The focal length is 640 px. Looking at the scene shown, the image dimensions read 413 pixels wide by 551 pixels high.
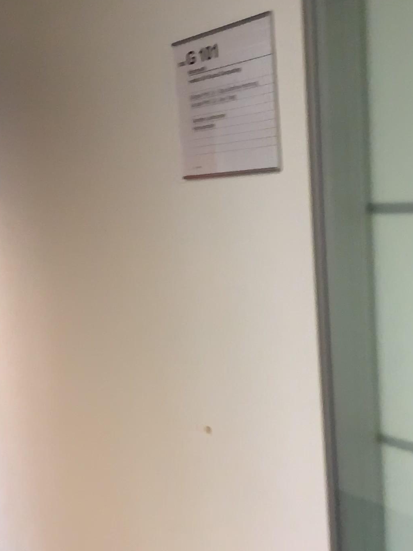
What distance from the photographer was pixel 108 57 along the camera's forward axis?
1.17 m

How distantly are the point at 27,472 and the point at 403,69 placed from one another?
137cm

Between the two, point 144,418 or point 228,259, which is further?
point 144,418

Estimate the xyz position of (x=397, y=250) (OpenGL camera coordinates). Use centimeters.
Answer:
(27, 4, -91)

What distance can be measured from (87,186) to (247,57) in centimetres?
50

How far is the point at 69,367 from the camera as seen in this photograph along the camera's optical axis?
1.45 meters

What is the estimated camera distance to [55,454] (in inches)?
61.9

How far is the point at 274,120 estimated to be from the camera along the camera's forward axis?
90 cm

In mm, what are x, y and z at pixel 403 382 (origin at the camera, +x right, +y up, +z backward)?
(287, -156, -931)

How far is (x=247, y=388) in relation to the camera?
1.03 meters

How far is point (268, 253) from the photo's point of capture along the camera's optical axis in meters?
0.95

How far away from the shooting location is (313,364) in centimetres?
91

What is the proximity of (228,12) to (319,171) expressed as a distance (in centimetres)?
28

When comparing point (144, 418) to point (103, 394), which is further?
point (103, 394)

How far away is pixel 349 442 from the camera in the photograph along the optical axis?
935mm

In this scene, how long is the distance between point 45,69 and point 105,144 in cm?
26

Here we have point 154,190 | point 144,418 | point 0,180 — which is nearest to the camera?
point 154,190

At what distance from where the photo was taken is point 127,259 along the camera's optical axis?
122cm

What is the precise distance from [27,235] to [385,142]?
0.91 metres

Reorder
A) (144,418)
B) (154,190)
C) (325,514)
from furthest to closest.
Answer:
(144,418)
(154,190)
(325,514)

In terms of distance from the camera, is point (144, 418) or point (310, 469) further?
point (144, 418)

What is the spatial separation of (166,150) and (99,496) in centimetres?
80

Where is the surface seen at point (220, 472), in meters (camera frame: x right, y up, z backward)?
(0.02, -0.34, -1.11)
